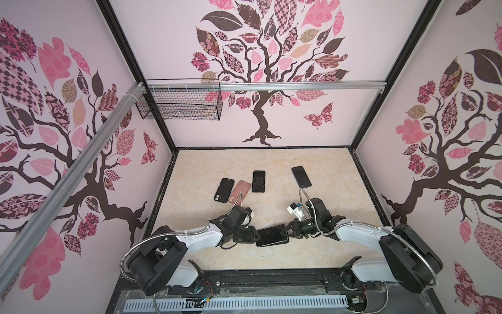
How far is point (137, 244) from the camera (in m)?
0.421
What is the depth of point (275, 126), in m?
1.181
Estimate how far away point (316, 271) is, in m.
0.780
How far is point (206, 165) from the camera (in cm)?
114.7
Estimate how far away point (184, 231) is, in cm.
49.9
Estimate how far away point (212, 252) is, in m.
0.833
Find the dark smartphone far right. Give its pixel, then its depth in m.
(303, 181), 1.065 m
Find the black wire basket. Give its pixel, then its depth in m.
(194, 104), 0.815 m
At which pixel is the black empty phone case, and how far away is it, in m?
(223, 191), 1.029 m
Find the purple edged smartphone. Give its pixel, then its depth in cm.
(259, 176), 107.9 cm
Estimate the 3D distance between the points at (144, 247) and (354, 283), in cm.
68.2
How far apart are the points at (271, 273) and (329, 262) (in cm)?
25.1
